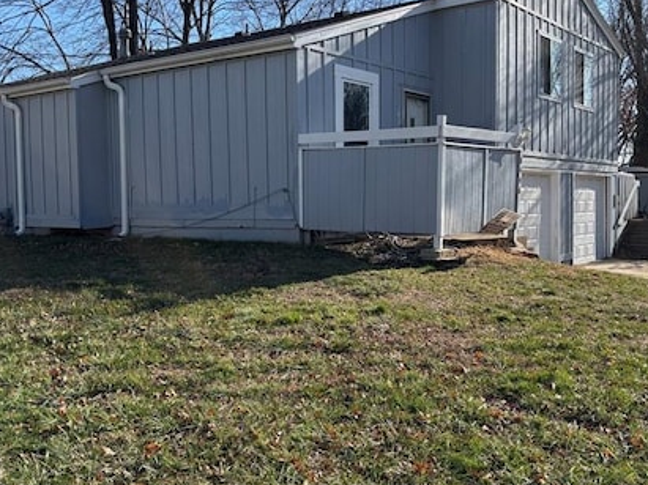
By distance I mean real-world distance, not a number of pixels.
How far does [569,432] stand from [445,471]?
36.5 inches

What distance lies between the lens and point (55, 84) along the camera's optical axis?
37.0 feet

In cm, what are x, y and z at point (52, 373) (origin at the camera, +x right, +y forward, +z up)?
(-178, 431, -86)

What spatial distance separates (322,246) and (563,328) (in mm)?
4209

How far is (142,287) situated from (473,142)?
23.4ft

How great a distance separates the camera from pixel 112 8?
22629 mm

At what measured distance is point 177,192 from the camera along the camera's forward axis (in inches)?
427

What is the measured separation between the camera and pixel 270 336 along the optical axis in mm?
5153

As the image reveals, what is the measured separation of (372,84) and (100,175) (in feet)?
16.4

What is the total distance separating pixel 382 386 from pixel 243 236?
6.31 m

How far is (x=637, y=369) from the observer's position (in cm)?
482

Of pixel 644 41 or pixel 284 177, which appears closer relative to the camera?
pixel 284 177

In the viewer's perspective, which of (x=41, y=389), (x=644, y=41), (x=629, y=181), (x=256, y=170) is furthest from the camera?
(x=644, y=41)

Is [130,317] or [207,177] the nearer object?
[130,317]

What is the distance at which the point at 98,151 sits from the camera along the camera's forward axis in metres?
11.6

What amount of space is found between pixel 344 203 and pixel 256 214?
1.74 meters

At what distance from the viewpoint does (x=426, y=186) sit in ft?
26.2

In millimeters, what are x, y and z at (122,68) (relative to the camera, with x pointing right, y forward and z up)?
(-3432, 11205, 2961)

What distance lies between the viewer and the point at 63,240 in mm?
11099

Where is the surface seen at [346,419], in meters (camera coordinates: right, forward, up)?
(0.12, 3.72, -1.00)

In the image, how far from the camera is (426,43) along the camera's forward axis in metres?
12.1

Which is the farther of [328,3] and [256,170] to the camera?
[328,3]

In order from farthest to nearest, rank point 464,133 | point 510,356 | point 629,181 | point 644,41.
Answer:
point 644,41, point 629,181, point 464,133, point 510,356
